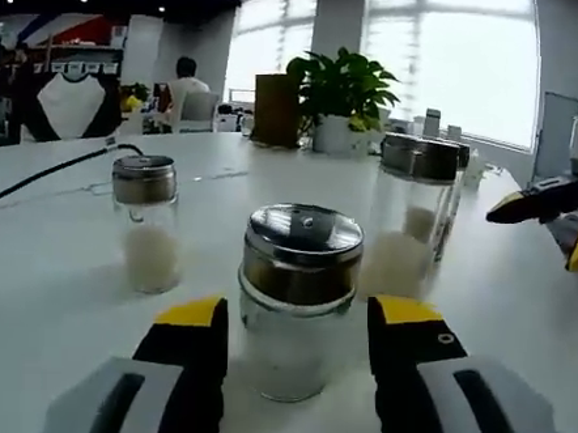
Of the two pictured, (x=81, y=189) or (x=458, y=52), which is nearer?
(x=81, y=189)

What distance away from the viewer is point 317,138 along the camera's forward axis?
0.864 m

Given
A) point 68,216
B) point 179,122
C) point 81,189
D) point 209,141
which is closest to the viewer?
point 68,216

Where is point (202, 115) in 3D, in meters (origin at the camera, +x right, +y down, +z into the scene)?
(-0.816, -0.909, 2.334)

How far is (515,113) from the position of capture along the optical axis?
1476mm

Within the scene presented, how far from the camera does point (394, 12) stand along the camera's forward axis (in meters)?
1.900

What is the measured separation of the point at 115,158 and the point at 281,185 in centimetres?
37.8

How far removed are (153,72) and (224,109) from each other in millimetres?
2162

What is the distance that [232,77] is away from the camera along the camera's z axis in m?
3.736

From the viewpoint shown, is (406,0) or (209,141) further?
(406,0)

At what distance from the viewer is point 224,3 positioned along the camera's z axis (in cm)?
343.8

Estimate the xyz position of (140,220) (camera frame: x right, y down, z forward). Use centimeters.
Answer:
(-9.1, 0.5, 15.2)

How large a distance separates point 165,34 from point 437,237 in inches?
216.96

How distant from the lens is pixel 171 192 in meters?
0.163

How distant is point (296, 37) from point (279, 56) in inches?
14.05

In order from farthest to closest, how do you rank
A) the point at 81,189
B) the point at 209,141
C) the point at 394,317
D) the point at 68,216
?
the point at 209,141 > the point at 81,189 > the point at 68,216 > the point at 394,317

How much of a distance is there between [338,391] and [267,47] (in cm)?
380.7

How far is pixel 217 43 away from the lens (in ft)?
12.356

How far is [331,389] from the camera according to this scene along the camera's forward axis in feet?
0.397

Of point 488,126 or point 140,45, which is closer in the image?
point 488,126

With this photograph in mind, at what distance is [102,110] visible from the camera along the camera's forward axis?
34.09 inches

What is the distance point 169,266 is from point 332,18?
3.049 metres

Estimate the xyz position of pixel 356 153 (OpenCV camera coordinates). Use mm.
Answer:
(217, -200, 853)
